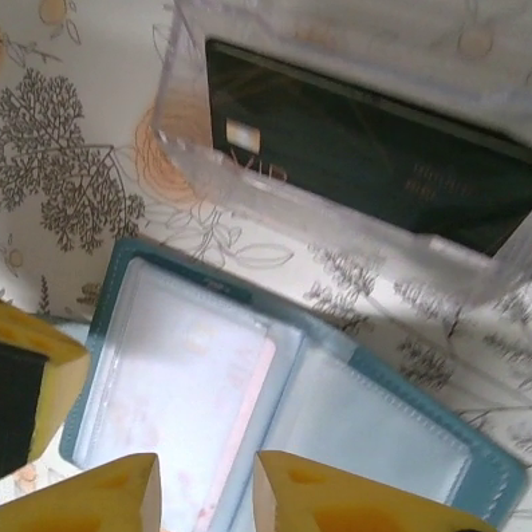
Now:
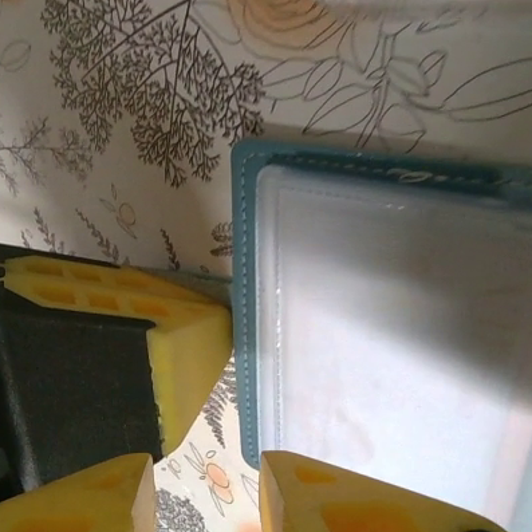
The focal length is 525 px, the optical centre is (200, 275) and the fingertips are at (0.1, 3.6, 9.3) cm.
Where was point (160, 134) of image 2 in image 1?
[63, 214]
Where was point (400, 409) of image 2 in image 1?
[179, 414]
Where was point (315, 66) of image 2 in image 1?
[177, 212]
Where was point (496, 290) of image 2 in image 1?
[240, 352]
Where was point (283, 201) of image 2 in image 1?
[140, 281]
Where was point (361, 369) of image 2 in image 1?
[163, 388]
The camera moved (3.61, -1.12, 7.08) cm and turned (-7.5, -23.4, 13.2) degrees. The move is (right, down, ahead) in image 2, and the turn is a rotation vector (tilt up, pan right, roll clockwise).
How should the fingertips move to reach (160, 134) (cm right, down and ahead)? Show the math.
In image 1: (63, 214)
Lens distortion: small
Without the rotation = (63, 214) rotated by (7.5, 23.4, -13.2) degrees = (261, 153)
Parallax in x = 261 - 160 = 101 px
Pixels from centre = 261 - 200 = 61 px
Depth = (focal length · move right - pixels from centre · move ahead) / parallax = (525 · 3.61 - 61 · 7.08) / 101 = (1895.25 - 431.88) / 101 = 1463.37 / 101 = 14.5 cm
Right of the camera = (x - centre x) · depth / focal length = (160 - 200) · 14.5 / 525 = -1.1 cm
Down from the camera = (y - centre y) · depth / focal length = (134 - 275) · 14.5 / 525 = -3.9 cm
Offset = (right, down, depth) - fingertips = (-1.1, -3.9, 14.5) - (0.1, 3.6, 9.3) = (-1.2, -7.5, 5.2) cm
Between the fingers? no
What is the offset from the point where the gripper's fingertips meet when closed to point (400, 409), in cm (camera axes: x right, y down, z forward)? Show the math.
In image 1: (179, 414)
Lens distortion: small
Without the rotation = (179, 414) rotated by (7.5, 23.4, -13.2) degrees = (426, 326)
Parallax in y = 326 - 409 = -83 px
Pixels from centre = 326 - 275 = 51 px
Depth = (focal length · move down - pixels from centre · move ahead) / parallax = (525 · (-1.12) - 51 · 7.08) / (-83) = (-588 - 361.08) / (-83) = -949.08 / (-83) = 11.4 cm
Right of the camera = (x - centre x) · depth / focal length = (400 - 200) · 11.4 / 525 = 4.3 cm
Down from the camera = (y - centre y) · depth / focal length = (409 - 275) · 11.4 / 525 = 2.9 cm
Offset = (right, down, depth) - fingertips = (4.3, 2.9, 11.4) - (0.1, 3.6, 9.3) = (4.2, -0.7, 2.1) cm
Between the fingers? no
